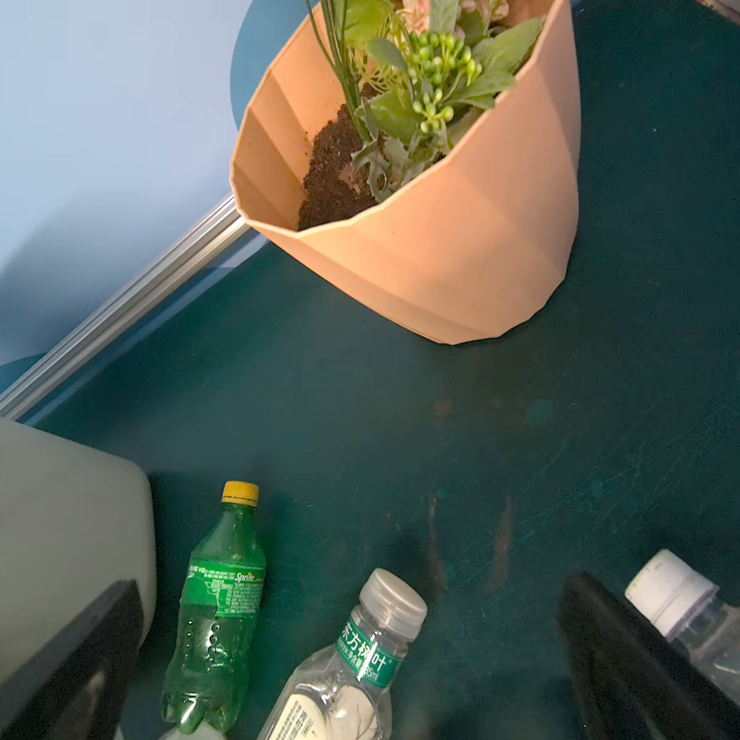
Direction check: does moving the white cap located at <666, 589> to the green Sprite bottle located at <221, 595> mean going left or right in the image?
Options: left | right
left
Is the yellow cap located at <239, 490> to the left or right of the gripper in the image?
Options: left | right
left
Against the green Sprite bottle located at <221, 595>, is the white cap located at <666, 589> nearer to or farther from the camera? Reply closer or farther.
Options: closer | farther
closer
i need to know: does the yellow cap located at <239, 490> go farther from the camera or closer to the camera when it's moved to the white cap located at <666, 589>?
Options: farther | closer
closer
